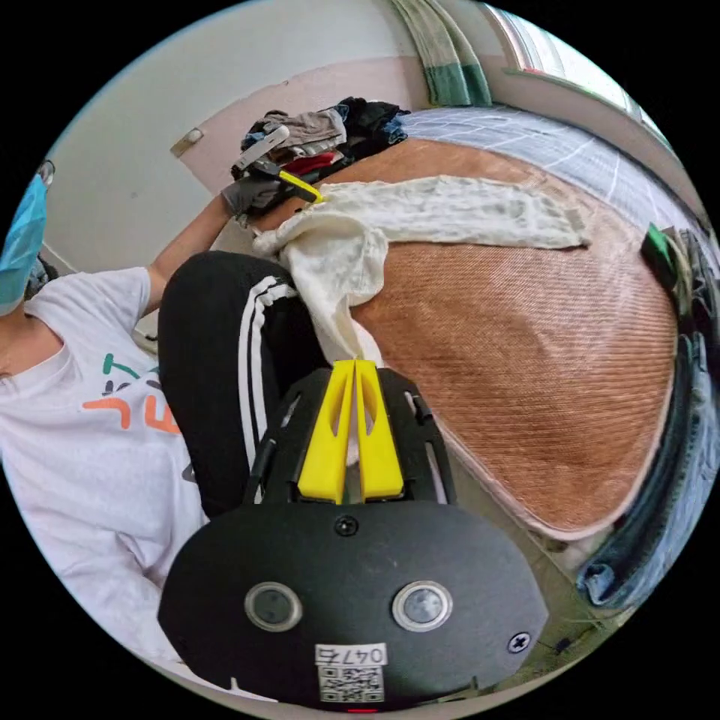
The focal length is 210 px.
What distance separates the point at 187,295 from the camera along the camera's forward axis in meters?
0.19

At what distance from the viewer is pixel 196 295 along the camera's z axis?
0.20 metres

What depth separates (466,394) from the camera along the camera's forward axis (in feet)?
0.76

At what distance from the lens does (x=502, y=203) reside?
0.981ft

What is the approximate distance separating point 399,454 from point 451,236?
35.8 cm

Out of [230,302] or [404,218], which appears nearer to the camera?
[230,302]

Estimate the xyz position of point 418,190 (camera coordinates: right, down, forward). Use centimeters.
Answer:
(12.9, -41.0, 38.5)

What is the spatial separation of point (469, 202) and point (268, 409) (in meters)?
0.54

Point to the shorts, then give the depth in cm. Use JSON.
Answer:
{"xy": [421, 218], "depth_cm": 32.2}

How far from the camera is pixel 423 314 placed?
0.913 ft

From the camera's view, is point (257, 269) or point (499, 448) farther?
point (257, 269)

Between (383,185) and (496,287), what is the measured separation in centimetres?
41.2

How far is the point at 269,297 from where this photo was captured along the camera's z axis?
0.30 m

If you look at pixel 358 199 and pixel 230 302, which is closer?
pixel 230 302

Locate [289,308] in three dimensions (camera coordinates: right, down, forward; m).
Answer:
(-0.130, -0.101, 0.353)

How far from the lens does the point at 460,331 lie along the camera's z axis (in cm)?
25.4

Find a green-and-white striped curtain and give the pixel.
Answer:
[441,52]

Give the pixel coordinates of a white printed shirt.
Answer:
(81, 449)

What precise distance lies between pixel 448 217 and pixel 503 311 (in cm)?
21.2

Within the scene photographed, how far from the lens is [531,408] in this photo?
0.20 meters
